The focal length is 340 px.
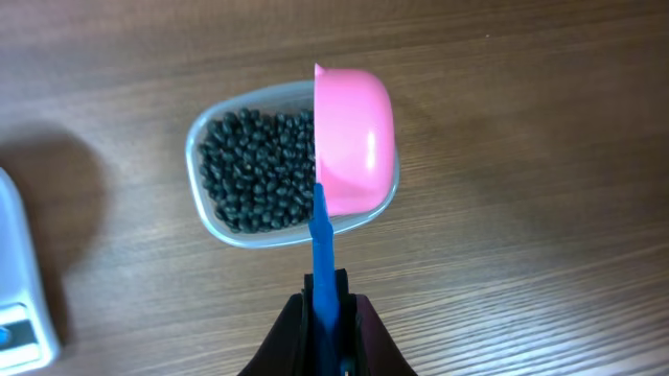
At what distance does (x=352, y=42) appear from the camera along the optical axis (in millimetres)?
342

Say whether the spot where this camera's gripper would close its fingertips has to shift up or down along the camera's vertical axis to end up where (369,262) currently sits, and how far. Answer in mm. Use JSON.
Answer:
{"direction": "down", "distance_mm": 40}

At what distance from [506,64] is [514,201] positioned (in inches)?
5.67

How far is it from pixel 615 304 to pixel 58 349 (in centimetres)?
55.5

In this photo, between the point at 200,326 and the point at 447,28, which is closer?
the point at 200,326

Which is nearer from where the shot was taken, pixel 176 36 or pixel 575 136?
pixel 176 36

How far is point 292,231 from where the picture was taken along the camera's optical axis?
0.867 ft

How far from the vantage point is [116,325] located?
320 millimetres

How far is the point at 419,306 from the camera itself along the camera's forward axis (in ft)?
1.120

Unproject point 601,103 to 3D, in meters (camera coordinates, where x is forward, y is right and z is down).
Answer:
(0.361, 0.291, -0.090)

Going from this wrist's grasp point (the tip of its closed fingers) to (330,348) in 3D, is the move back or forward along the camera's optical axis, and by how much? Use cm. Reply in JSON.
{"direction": "back", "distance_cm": 2.1}

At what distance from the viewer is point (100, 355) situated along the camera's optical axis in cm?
31.8

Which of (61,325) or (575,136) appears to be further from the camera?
(575,136)

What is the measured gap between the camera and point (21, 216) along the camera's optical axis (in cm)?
30.2

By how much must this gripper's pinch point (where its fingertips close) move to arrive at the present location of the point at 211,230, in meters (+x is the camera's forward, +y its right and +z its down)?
(0.160, -0.090, -0.002)

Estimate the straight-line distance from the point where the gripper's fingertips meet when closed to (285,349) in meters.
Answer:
0.032

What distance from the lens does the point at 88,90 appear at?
0.323 meters

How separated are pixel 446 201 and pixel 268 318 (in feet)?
0.700

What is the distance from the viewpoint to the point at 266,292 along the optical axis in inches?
13.02

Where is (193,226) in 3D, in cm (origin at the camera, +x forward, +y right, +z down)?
(32.7, -13.3, 3.8)

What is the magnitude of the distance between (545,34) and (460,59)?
99mm

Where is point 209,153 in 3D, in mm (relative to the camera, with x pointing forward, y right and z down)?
(259, -93, -26)

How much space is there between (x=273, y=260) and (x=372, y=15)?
0.267 metres

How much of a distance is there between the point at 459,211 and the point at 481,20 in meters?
0.202

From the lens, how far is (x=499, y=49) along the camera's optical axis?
0.354m
